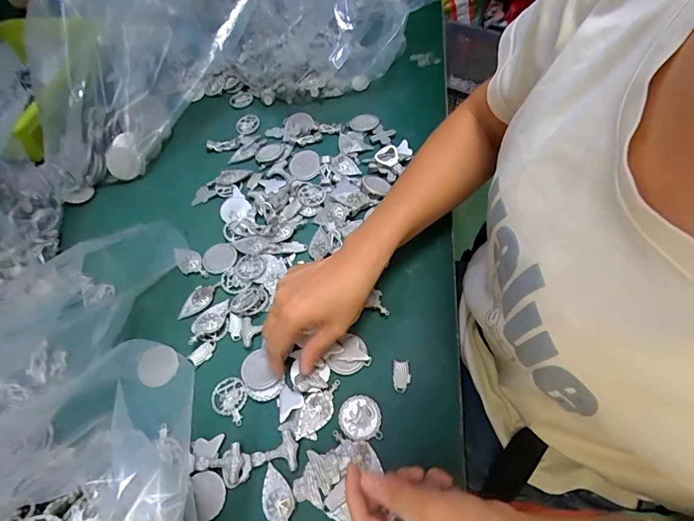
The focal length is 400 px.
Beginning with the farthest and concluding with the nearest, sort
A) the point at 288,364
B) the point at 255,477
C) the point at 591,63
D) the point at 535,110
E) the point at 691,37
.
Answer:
the point at 288,364
the point at 255,477
the point at 535,110
the point at 591,63
the point at 691,37

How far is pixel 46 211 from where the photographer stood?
1.672 feet

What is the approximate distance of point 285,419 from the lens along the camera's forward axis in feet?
1.21

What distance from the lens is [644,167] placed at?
189 millimetres

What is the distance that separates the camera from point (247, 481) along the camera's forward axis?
1.131ft

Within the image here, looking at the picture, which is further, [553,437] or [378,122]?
[378,122]

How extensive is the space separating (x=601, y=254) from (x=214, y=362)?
0.34 m

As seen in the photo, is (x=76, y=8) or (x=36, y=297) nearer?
(x=36, y=297)

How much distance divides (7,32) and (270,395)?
2.174 ft

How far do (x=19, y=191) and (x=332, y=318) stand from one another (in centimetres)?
45.9

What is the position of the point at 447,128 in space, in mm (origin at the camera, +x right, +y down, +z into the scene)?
(101, -134, 408)

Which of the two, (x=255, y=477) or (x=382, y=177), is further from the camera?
(x=382, y=177)

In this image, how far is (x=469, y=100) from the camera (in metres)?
0.40

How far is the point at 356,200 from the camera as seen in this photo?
48.0 cm

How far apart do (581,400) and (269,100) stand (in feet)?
1.81

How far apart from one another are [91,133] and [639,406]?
0.66m

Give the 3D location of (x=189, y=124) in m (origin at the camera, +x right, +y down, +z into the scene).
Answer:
(-0.212, -0.183, 0.545)

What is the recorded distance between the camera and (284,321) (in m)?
0.34

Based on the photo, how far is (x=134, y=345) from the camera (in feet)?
1.34

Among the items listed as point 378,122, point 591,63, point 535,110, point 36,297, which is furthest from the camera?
point 378,122

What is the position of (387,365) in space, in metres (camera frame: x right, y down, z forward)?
(0.039, 0.101, 0.390)

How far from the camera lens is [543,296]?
0.23 metres

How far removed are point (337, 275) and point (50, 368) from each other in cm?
30.8
